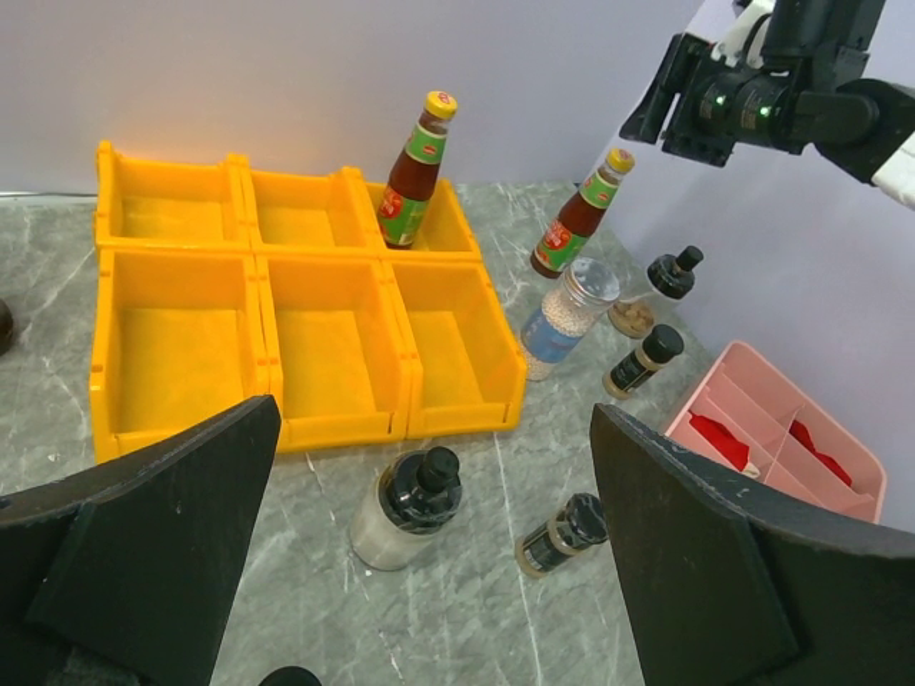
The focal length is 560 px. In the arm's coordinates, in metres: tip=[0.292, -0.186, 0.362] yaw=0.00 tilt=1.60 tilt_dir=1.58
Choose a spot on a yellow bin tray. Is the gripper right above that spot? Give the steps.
Yellow bin tray: at (179, 353)
Spot straight below the gripper: (269, 667)
Error right in the image ≈ -0.135 m
Error up in the image ≈ 0.238 m
Image right, in the arm's axes = (cos(yaw), sin(yaw)) = (cos(0.00), sin(0.00)) = (1.000, 0.000)
Image up, in the arm's axes = (-sin(yaw), cos(yaw)) = (0.000, 1.000)
Move = error right · image right + error up · image up = -0.135 · (1.000, 0.000) + 0.238 · (0.000, 1.000) = (-0.135, 0.238) m
New position = tip + move = (0.292, -0.186) + (-0.135, 0.238) = (0.157, 0.052) m
Length of the move = √((-0.135)² + 0.238²) = 0.274 m
Lined up (within 0.02 m)? 0.274 ≥ 0.02, so no
